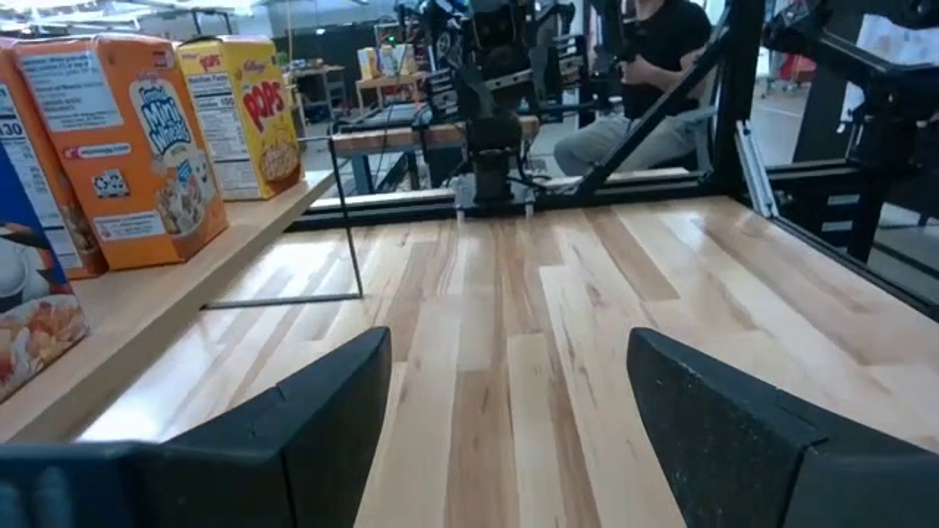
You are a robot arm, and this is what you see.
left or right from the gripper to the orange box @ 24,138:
left
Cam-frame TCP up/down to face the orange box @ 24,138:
up
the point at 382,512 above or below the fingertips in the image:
below
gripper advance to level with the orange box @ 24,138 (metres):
0.146
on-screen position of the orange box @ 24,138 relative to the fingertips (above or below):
above
